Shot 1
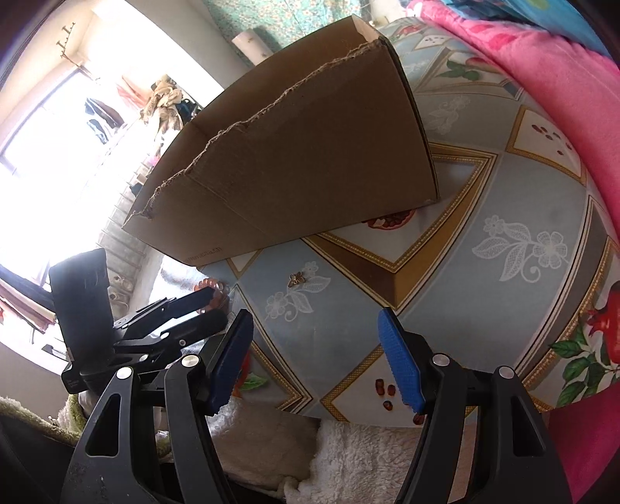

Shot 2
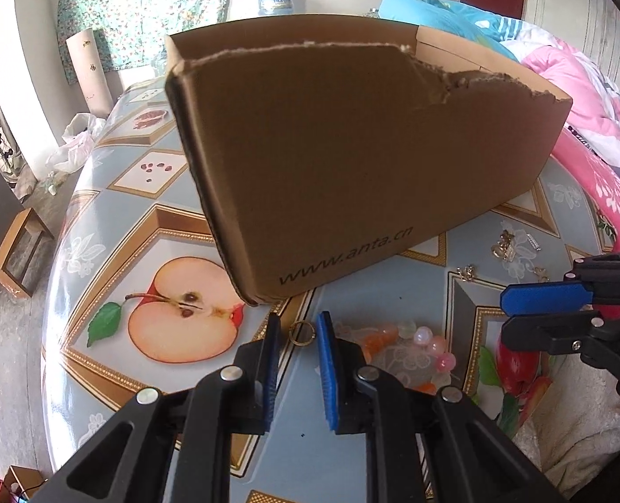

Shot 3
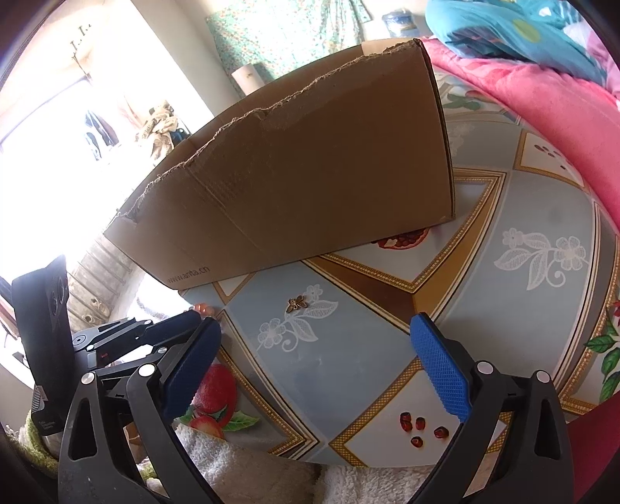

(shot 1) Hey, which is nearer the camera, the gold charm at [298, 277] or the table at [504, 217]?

table

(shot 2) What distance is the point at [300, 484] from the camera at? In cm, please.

7.7

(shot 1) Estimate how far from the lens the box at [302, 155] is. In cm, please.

11.8

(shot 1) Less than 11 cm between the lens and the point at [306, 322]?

no

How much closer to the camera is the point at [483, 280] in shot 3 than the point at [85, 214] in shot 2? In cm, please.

5.8

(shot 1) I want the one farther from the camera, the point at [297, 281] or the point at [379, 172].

point at [297, 281]

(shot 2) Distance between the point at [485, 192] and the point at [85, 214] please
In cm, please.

28.2

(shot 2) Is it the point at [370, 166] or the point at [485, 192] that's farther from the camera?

point at [485, 192]

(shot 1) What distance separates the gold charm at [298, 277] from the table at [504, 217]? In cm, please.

14.7

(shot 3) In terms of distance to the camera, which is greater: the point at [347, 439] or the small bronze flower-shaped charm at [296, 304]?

small bronze flower-shaped charm at [296, 304]

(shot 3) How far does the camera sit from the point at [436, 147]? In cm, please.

9.8

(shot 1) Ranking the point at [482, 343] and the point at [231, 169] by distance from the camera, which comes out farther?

point at [231, 169]

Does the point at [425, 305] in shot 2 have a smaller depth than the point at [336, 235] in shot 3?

yes

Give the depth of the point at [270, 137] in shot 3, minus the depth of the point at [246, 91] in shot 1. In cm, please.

-15.0

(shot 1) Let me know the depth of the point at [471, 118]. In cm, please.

13.5

